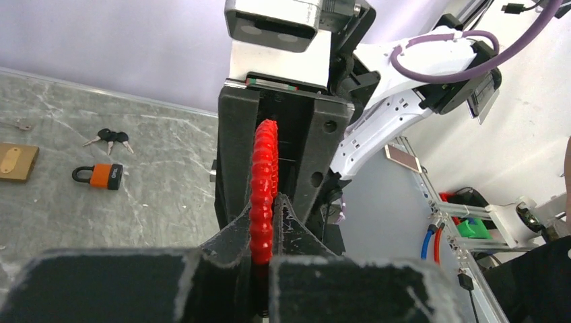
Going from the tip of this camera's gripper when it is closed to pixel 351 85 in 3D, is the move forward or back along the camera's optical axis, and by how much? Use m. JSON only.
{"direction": "forward", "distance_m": 0.136}

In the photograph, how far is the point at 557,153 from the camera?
1.809 meters

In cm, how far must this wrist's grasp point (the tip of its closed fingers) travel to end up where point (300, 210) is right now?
3.1

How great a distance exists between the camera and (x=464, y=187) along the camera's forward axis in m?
2.077

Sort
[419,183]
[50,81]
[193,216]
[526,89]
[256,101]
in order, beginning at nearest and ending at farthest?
[256,101], [193,216], [50,81], [419,183], [526,89]

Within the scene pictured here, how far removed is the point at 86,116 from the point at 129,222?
24.7 cm

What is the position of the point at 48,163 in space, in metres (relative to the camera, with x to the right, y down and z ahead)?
(-0.397, 0.000, 0.483)

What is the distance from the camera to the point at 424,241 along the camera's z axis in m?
0.773

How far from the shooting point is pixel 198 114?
70.6 centimetres

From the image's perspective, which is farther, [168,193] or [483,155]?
[483,155]

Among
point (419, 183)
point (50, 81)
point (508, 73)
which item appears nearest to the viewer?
point (50, 81)

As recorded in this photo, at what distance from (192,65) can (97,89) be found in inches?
8.19

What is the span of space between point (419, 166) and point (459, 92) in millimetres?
632

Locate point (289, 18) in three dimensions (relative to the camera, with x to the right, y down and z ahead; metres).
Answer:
(0.002, -0.063, 0.125)

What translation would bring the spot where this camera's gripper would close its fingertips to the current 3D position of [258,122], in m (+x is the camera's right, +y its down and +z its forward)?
(-0.009, -0.041, 0.022)

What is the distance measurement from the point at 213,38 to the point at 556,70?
4.856 feet

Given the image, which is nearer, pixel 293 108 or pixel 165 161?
pixel 293 108

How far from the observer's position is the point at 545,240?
919mm

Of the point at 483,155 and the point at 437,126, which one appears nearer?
the point at 437,126

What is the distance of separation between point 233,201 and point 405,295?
14.2cm

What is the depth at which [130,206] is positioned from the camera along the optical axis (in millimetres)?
499

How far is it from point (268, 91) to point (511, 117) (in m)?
1.785

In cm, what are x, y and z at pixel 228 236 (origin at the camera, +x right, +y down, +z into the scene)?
(-1.7, 2.2, 8.8)

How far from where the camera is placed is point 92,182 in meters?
0.480

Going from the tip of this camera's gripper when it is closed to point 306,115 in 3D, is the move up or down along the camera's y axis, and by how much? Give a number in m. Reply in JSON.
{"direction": "up", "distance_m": 0.045}

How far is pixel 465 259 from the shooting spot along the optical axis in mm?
797

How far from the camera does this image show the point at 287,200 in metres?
0.126
